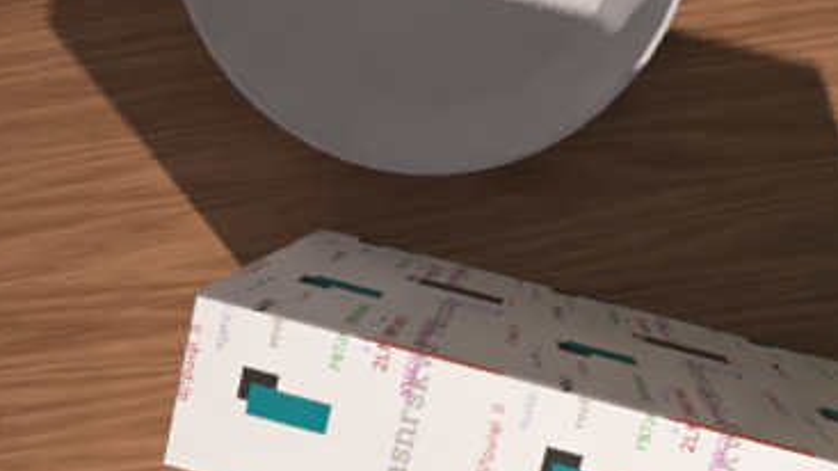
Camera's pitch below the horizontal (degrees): 78 deg
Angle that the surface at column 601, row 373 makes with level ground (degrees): 90 deg
